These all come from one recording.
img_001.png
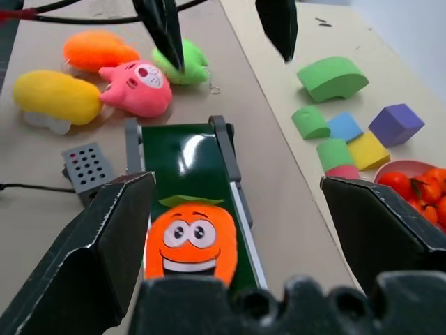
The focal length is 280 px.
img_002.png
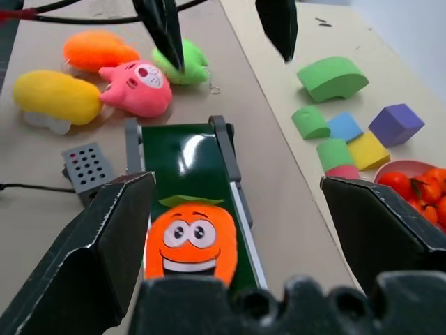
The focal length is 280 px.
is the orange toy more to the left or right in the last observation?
left

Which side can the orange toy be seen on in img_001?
left

